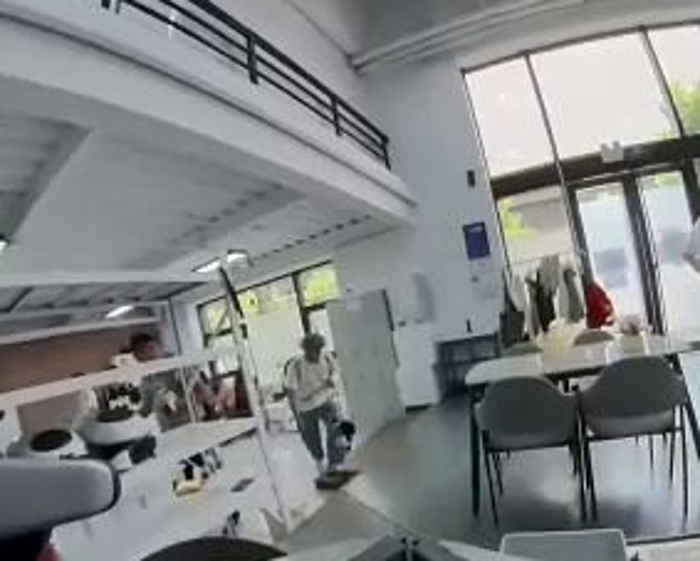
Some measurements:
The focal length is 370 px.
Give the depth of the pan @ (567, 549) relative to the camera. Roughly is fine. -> 0.3 metres.
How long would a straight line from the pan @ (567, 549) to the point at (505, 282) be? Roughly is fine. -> 4.3 metres.
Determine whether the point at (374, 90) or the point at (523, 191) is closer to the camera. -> The point at (523, 191).
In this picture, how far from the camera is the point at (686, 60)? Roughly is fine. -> 3.4 metres.
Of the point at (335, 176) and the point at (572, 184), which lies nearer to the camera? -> The point at (335, 176).
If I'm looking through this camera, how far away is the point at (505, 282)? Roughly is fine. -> 4.3 metres.
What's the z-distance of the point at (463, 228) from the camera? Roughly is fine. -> 4.7 metres.
